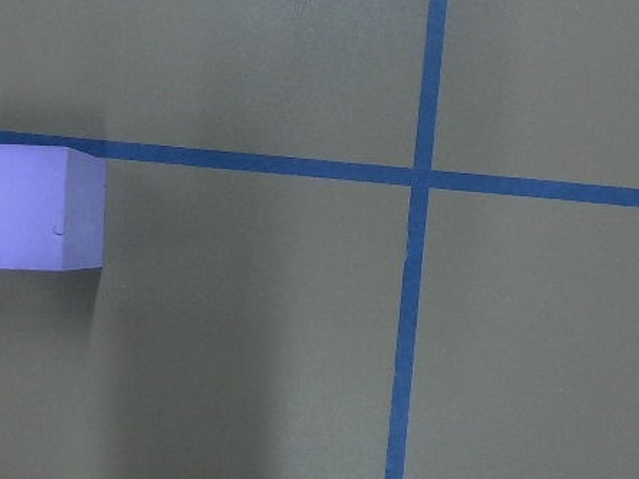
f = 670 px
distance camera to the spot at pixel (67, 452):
374 mm
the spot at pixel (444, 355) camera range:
377 mm
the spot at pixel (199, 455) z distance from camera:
375 mm
